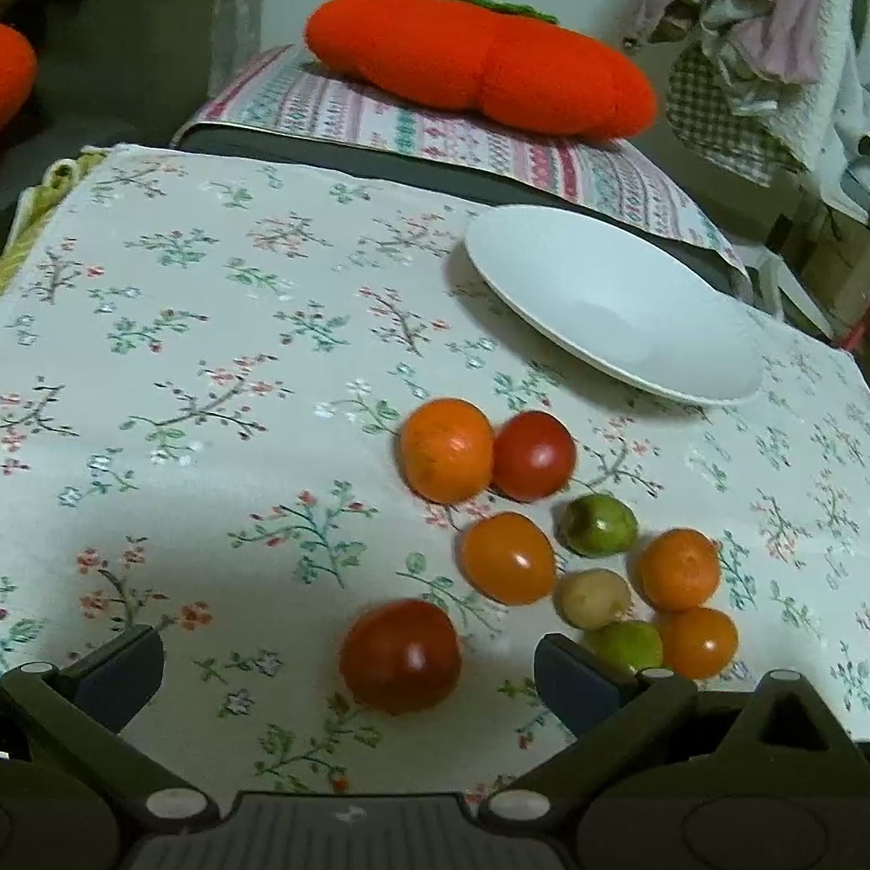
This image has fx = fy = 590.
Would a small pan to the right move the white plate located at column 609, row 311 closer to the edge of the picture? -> no
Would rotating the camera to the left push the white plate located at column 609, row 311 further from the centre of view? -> yes
